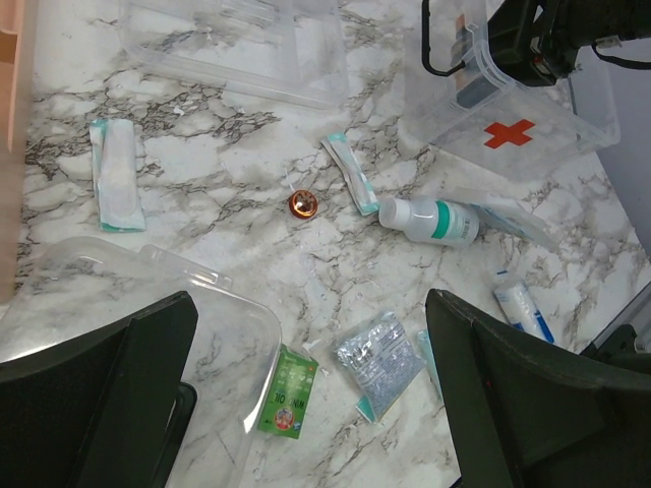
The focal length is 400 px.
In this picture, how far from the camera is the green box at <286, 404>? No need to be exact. 29 centimetres.
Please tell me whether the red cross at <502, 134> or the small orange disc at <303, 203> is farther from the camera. The red cross.
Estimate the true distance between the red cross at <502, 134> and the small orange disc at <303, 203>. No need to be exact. 24 centimetres.
